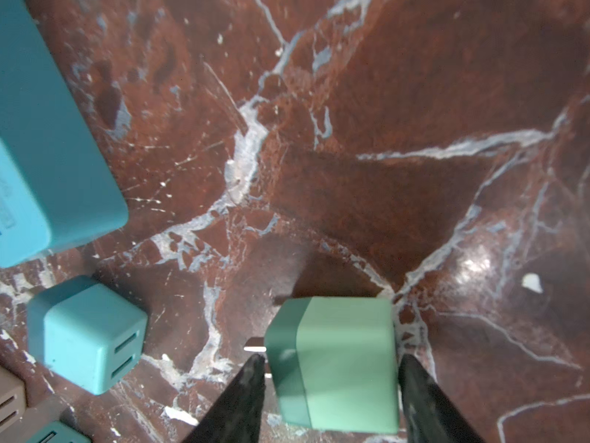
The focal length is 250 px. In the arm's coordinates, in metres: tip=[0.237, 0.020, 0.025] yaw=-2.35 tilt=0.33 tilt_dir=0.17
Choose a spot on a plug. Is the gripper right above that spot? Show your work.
Plug: at (344, 345)
Where the gripper would land: (325, 366)
Error right in the picture ≈ 0.008 m
Error up in the picture ≈ 0.016 m
Picture right, in the arm's axes = (cos(yaw), sin(yaw)) = (cos(-2.35), sin(-2.35)) = (-0.703, -0.711)
Picture up, in the arm's axes = (-sin(yaw), cos(yaw)) = (0.711, -0.703)
Move = error right · picture right + error up · picture up = 0.008 · (-0.703, -0.711) + 0.016 · (0.711, -0.703) = (0.006, -0.017) m
Goal = tip + move = (0.237, 0.020) + (0.006, -0.017) = (0.243, 0.003) m
Length of the move = √(0.006² + (-0.017)²) = 0.018 m
Lined up (within 0.02 m)? 0.018 < 0.02, so yes
